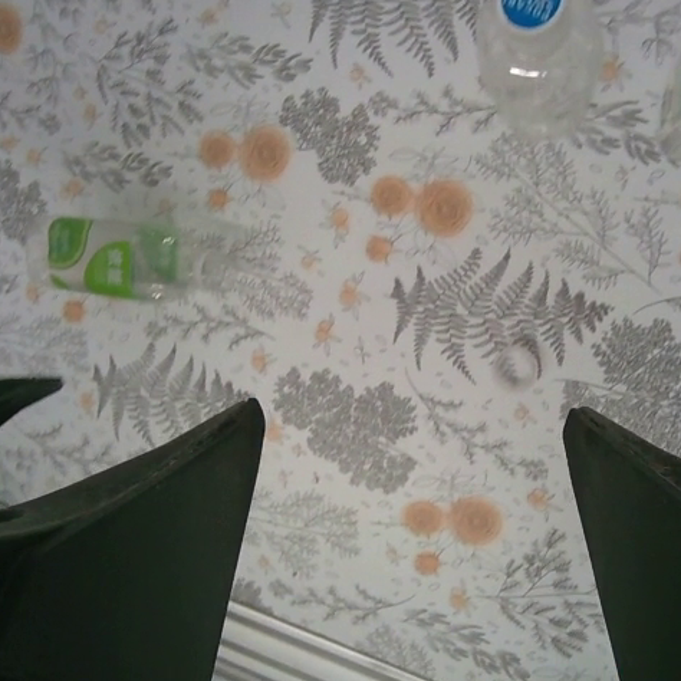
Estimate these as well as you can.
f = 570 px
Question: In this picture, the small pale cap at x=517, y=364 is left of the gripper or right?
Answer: right

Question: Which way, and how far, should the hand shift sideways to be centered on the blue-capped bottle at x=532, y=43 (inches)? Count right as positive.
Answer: 1.9

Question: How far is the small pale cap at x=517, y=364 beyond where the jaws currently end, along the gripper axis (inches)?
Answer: 6.8

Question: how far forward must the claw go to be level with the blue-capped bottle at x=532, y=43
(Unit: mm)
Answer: 172

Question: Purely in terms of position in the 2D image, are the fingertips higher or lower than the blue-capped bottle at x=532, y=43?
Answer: lower

